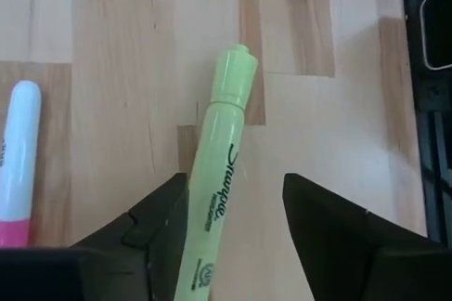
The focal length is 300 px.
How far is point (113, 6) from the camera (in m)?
0.129
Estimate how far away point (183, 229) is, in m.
0.092
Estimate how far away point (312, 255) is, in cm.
8.5
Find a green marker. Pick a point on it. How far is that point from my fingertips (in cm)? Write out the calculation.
Where the fingertips would meet: pixel (239, 189), depth ≈ 11.0 cm
Green marker: pixel (211, 179), depth ≈ 12.0 cm
Ahead = object depth - fingertip depth = 12.0 - 11.0 = 1.0 cm
Right of the fingertips ≈ -1.0 cm
Down from the fingertips ≈ -0.2 cm
Total distance = sqrt(ahead^2 + right^2 + down^2) = sqrt(1.0^2 + (-1.0)^2 + (-0.2)^2) = 1.4 cm
